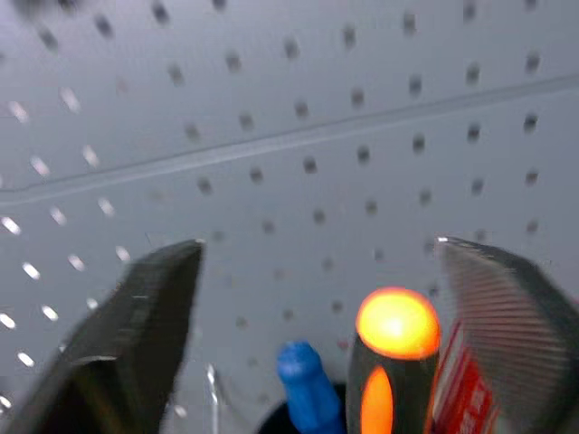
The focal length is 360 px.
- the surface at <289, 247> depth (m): 0.19
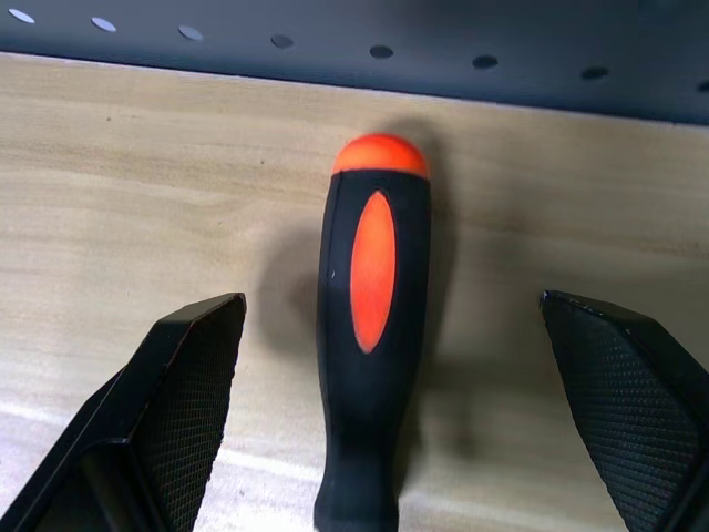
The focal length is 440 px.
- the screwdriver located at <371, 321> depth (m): 0.09
